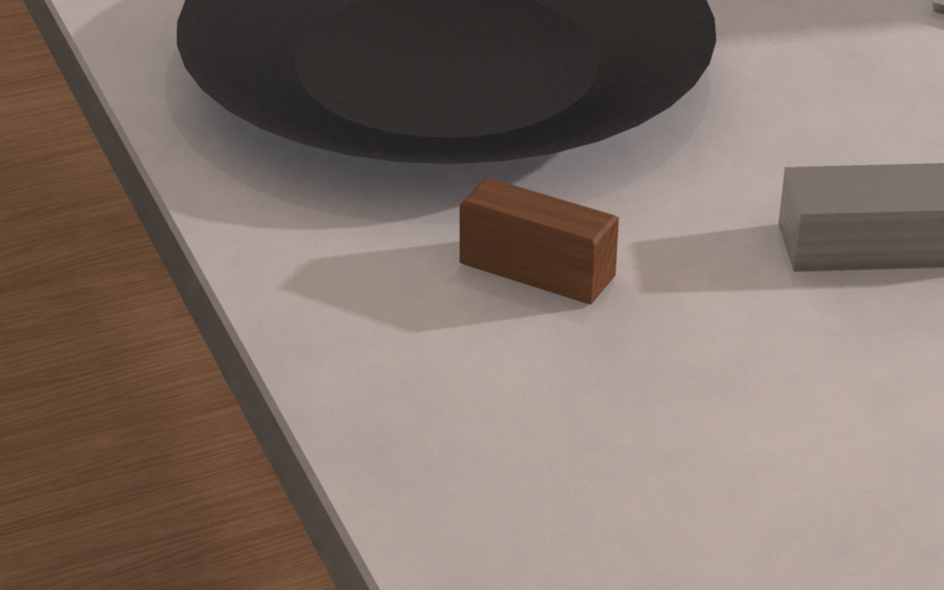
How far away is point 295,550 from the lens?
1.707 metres

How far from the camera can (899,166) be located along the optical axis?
70.4 centimetres

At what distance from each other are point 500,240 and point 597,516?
0.124 meters

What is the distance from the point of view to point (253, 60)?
31.07 inches

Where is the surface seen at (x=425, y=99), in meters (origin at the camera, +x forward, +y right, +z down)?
(0.778, -0.018, -0.075)

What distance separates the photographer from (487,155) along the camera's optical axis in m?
0.717

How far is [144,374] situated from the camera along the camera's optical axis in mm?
1900

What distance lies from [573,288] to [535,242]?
2.0cm

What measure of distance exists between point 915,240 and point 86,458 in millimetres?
1230

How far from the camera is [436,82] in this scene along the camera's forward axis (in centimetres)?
78.9

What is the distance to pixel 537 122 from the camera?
0.765 m

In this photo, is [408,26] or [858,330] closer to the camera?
[858,330]

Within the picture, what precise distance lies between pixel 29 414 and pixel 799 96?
1.204 meters

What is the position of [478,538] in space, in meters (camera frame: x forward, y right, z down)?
(0.584, 0.002, 0.071)

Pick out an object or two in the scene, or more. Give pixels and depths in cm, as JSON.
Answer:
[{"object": "block", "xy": [538, 240], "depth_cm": 67.2}]

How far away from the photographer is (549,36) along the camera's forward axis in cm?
81.9

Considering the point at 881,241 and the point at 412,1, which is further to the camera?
the point at 412,1

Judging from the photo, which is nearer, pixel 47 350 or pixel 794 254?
pixel 794 254
